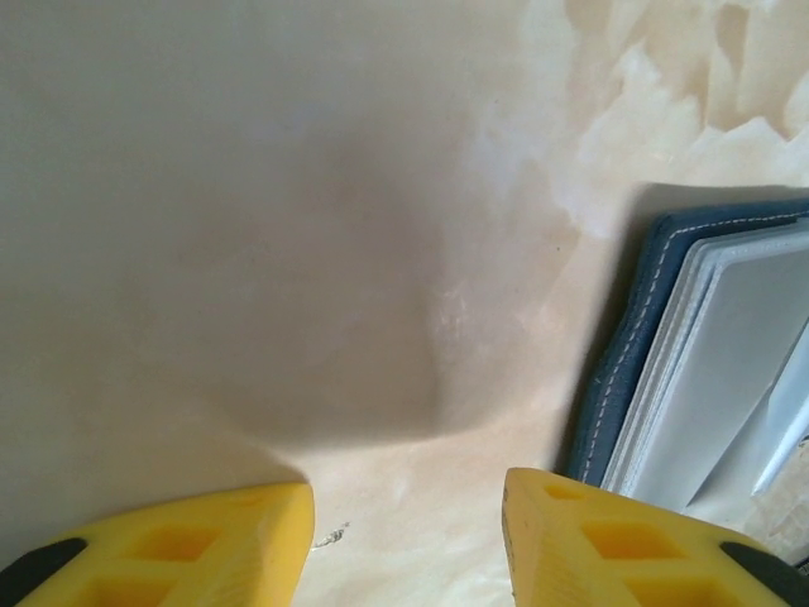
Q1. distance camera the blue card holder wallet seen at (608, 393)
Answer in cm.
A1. 11

